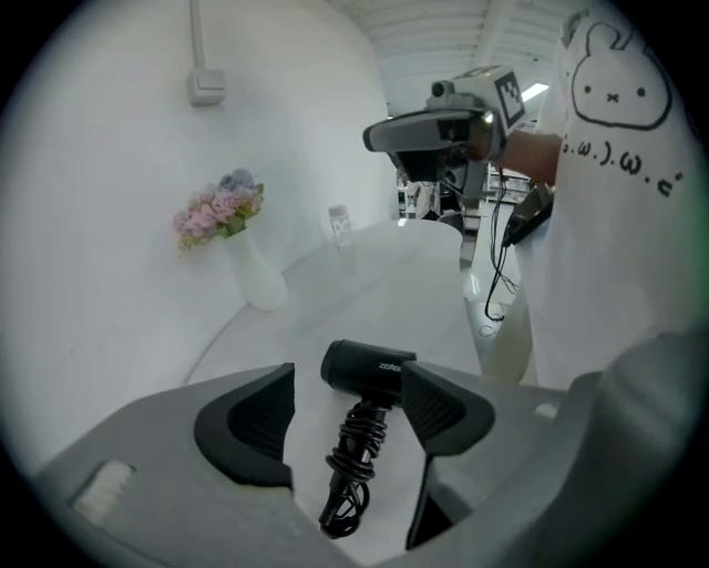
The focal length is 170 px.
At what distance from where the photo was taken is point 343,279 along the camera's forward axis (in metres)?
0.46

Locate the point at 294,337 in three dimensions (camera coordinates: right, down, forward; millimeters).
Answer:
(-123, 111, 319)

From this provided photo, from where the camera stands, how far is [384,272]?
45.1cm

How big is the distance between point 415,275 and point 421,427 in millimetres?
383

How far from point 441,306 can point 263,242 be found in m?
0.50

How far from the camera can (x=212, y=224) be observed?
22.3cm

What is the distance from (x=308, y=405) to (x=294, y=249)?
48.6cm

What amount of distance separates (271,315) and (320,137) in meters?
0.74

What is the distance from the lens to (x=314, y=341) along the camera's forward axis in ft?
1.01

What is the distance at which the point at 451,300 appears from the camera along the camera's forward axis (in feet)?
1.08

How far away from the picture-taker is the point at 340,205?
560 mm

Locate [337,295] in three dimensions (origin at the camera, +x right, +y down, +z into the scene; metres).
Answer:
(-0.043, 0.031, 0.405)

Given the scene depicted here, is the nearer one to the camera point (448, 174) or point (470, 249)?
point (448, 174)

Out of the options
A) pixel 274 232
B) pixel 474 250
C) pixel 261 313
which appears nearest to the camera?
pixel 261 313

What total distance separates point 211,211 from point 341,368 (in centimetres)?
31.6

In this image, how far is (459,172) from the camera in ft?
0.52

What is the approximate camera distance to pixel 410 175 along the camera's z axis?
7.20 inches

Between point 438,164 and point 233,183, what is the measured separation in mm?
338

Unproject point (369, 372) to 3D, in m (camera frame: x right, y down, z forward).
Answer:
(0.017, 0.103, 0.179)

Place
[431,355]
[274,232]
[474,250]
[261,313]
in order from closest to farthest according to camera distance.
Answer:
[431,355], [261,313], [274,232], [474,250]

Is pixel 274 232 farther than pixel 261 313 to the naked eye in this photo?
Yes

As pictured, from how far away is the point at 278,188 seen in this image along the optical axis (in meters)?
0.47

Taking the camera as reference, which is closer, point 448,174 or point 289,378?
point 289,378
